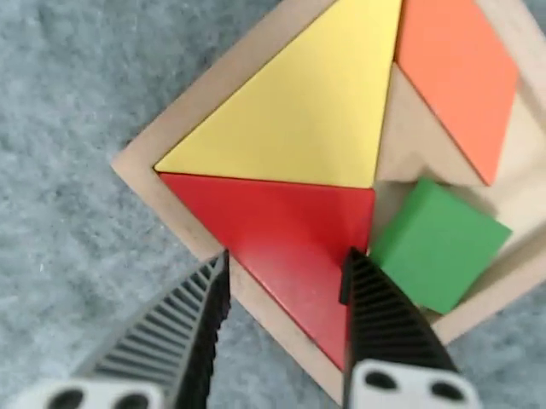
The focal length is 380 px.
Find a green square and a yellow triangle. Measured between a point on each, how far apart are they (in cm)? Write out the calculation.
Green square: pixel (439, 243), depth ≈ 12.0 cm
Yellow triangle: pixel (299, 119), depth ≈ 11.3 cm
Difference across the image ≈ 5.8 cm
Depth difference = 12.0 − 11.3 = 0.7 cm
Total distance = √(difference across the image² + depth difference²) = √(5.8² + 0.7²) = 5.8 cm
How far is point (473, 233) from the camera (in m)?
0.119
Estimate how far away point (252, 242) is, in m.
0.127
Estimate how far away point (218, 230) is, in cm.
12.6
